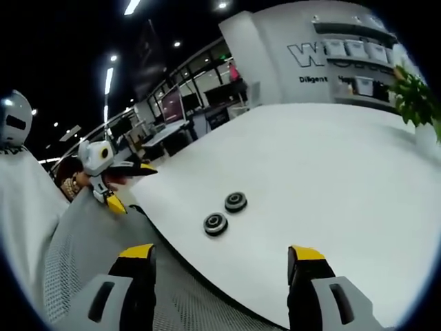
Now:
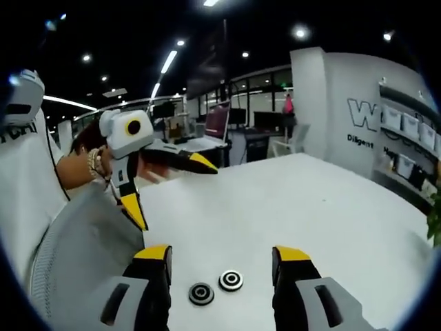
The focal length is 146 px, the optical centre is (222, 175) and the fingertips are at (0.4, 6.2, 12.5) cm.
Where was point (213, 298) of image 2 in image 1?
[227, 223]
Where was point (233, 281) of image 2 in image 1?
[236, 200]
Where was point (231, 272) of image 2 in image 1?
[233, 194]
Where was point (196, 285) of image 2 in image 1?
[208, 217]
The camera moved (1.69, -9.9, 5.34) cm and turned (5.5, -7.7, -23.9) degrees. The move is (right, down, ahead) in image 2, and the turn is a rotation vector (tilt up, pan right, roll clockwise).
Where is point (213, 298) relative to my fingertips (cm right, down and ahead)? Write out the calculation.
In image 1: (227, 223)
Lens distortion: too large to triangulate
Estimated depth ≈ 18.7 cm
Right of the camera ≈ -1.5 cm
Down from the camera ≈ 21.1 cm
From the fingertips = (right, down, depth) - fingertips = (-1.5, 21.1, 18.7) - (0.4, 6.2, 12.5) = (-1.9, 14.9, 6.2) cm
Between the fingers? no
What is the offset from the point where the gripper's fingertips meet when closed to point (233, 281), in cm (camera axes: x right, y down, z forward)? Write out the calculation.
In image 1: (236, 200)
Lens distortion: too large to triangulate
Estimated depth ≈ 20.4 cm
Right of the camera ≈ 1.9 cm
Down from the camera ≈ 18.2 cm
From the fingertips = (right, down, depth) - fingertips = (1.9, 18.2, 20.4) - (0.4, 6.2, 12.5) = (1.5, 12.0, 7.9) cm
Between the fingers? no
